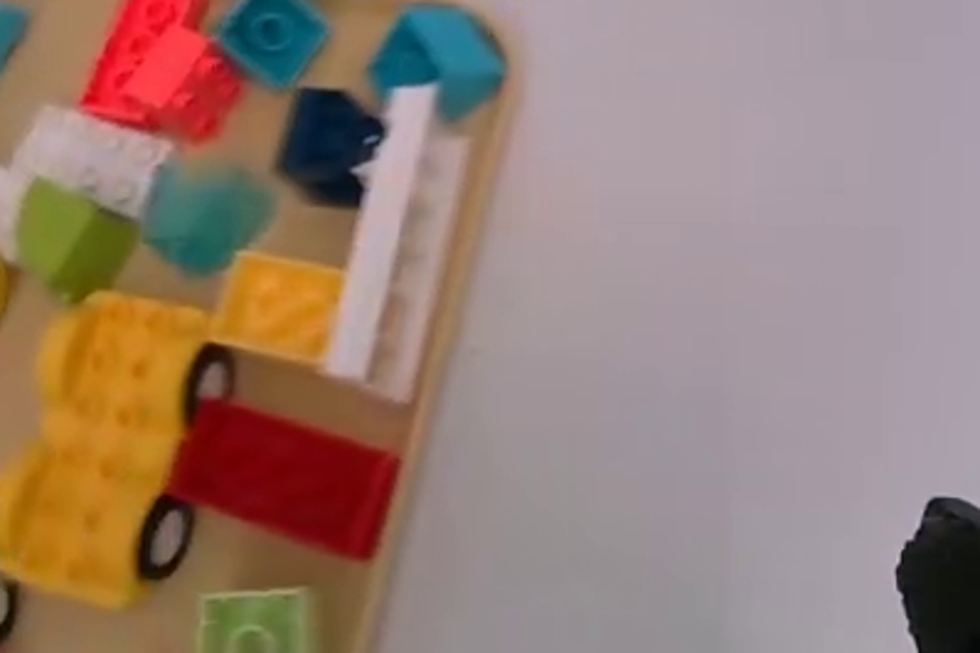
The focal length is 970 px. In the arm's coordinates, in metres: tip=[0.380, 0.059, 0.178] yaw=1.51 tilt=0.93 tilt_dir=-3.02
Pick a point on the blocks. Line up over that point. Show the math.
Blocks: pixel (284, 479)
Going straight down, the gripper lands at: (605, 628)
Error right in the image ≈ -0.092 m
Error up in the image ≈ 0.043 m
Image right, in the arm's axes = (cos(yaw), sin(yaw)) = (cos(1.51), sin(1.51)) = (0.061, 0.998)
Image up, in the arm's axes = (-sin(yaw), cos(yaw)) = (-0.998, 0.061)
Move = error right × image right + error up × image up = -0.092 × (0.061, 0.998) + 0.043 × (-0.998, 0.061) = (-0.049, -0.089) m
Goal = tip + move = (0.380, 0.059) + (-0.049, -0.089) = (0.331, -0.030) m
Distance to move = √((-0.049)² + (-0.089)²) = 0.102 m
Already lined up (within 0.02 m)? 0.102 ≥ 0.02, so no
